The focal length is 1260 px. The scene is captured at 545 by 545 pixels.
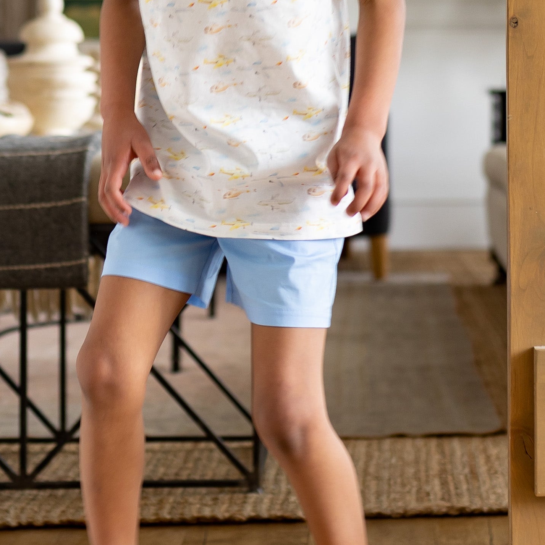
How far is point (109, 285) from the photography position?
50.0 inches

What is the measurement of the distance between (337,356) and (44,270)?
4.61ft

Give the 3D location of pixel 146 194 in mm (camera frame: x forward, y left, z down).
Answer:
(1266, 128, -79)

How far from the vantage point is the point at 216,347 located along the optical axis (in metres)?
3.30

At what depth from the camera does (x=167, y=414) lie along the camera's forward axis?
2593 millimetres

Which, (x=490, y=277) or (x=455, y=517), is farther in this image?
(x=490, y=277)

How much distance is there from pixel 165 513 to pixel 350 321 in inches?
69.0

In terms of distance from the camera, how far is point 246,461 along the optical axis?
89.5 inches

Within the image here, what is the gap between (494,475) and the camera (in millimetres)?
2151

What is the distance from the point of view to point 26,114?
2213 millimetres

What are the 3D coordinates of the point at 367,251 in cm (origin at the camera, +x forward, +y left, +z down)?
(488, -36, -8)

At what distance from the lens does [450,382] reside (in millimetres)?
2883

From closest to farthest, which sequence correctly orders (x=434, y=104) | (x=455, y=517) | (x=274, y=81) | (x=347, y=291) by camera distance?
(x=274, y=81) < (x=455, y=517) < (x=347, y=291) < (x=434, y=104)

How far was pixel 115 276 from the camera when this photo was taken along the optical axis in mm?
1265

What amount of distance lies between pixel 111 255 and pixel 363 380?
1.67 m

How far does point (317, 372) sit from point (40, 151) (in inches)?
28.4

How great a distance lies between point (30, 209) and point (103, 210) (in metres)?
0.33

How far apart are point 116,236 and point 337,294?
2.98m

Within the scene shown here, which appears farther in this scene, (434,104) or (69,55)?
(434,104)

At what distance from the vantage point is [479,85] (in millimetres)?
5106

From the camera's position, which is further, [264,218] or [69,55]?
[69,55]

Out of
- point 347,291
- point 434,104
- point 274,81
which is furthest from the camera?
point 434,104

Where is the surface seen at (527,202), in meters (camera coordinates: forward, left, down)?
(1.21, -0.24, -0.07)
